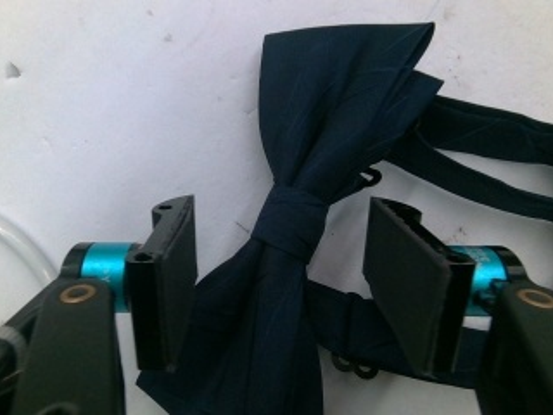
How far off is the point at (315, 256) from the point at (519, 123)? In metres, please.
around 0.066 m
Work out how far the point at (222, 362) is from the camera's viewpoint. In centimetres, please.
around 9.7 cm
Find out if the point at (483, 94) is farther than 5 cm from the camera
yes
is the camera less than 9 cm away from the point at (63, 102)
no
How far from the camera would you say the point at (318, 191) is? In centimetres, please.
around 10.0 cm
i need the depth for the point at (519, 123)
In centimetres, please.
around 10.4 cm
